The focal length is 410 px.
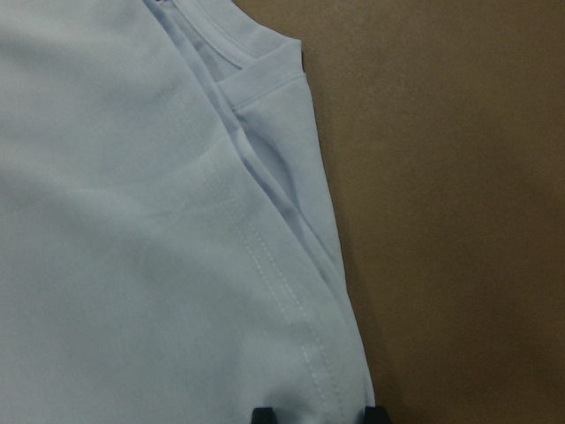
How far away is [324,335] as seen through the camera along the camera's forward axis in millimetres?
159

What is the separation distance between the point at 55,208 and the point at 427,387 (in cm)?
19.0

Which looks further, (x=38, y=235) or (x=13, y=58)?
(x=13, y=58)

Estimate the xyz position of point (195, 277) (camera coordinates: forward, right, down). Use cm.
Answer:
(17.9, -3.9, 2.9)

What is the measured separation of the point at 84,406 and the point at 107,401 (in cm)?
1.1

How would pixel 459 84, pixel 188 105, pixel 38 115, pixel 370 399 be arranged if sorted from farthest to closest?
pixel 38 115 > pixel 188 105 > pixel 459 84 > pixel 370 399

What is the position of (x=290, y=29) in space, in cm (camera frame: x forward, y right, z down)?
(20.1, 0.4, -8.9)

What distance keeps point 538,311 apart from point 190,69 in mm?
186

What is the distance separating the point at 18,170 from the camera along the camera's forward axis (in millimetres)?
220

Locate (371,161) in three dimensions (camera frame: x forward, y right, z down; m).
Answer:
(0.174, 0.037, -0.021)

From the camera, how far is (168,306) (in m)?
0.181

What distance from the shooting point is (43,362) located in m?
0.189

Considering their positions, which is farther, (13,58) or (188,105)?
(13,58)

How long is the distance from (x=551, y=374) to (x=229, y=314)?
120 millimetres

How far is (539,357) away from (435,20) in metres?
0.144

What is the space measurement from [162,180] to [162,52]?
0.072 metres

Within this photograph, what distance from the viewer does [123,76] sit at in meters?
0.217

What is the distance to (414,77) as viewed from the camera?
17.9 centimetres

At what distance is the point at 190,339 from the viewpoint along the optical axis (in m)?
0.176

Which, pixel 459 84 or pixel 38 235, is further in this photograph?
pixel 38 235

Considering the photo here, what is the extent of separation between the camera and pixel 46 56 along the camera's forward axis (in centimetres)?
23.6

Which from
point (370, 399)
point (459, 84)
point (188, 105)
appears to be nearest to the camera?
point (370, 399)

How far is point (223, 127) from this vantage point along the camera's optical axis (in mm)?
193
